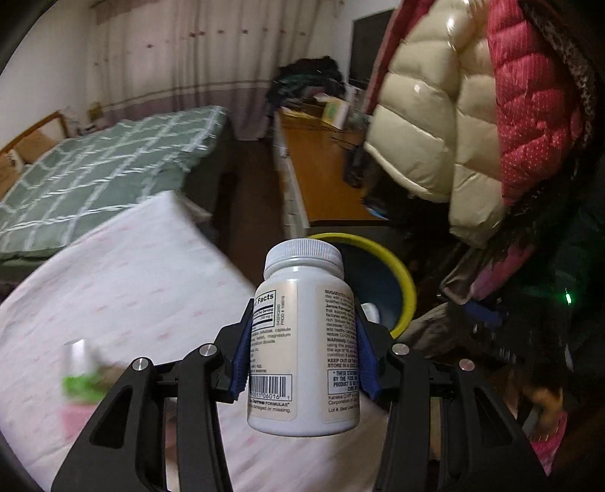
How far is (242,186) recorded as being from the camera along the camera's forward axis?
195.8 centimetres

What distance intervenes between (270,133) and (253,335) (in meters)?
2.975

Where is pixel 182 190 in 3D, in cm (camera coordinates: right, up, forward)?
(-46.5, 23.2, 82.0)

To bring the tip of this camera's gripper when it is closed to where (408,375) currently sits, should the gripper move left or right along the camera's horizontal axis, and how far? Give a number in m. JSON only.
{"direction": "right", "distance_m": 0.036}

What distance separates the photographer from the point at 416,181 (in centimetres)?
41.5

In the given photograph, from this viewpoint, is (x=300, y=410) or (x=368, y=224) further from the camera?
(x=368, y=224)

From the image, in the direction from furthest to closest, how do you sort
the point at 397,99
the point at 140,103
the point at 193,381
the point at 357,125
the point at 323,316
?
the point at 140,103 > the point at 357,125 > the point at 397,99 > the point at 323,316 > the point at 193,381

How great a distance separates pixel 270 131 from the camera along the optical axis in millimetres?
2632

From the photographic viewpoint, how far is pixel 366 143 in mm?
590

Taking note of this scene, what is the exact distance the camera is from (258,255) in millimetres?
1411

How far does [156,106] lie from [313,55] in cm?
204.2

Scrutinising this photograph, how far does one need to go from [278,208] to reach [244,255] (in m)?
0.536

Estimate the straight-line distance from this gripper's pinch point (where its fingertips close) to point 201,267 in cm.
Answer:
22.5

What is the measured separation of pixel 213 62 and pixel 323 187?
8.113ft

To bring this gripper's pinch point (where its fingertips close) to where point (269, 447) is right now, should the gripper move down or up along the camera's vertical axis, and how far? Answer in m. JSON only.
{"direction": "down", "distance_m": 0.156}

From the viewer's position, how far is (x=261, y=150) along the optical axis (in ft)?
8.273

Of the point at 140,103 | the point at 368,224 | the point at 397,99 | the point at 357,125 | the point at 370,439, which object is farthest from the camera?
the point at 140,103

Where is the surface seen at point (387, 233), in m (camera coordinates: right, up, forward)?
(0.300, 0.056, 0.762)

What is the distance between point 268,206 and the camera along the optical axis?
1.768 metres

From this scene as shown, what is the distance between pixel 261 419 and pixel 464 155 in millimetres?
427

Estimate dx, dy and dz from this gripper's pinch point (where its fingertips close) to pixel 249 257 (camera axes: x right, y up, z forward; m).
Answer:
(-0.308, -0.014, 1.261)

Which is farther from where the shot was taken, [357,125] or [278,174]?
[278,174]

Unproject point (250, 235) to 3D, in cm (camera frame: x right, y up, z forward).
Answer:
(-33.5, 9.6, 153.3)

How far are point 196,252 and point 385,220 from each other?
60.0 centimetres

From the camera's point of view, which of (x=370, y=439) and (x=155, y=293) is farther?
(x=155, y=293)

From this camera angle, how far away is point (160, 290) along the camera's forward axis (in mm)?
272

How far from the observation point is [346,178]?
875 millimetres
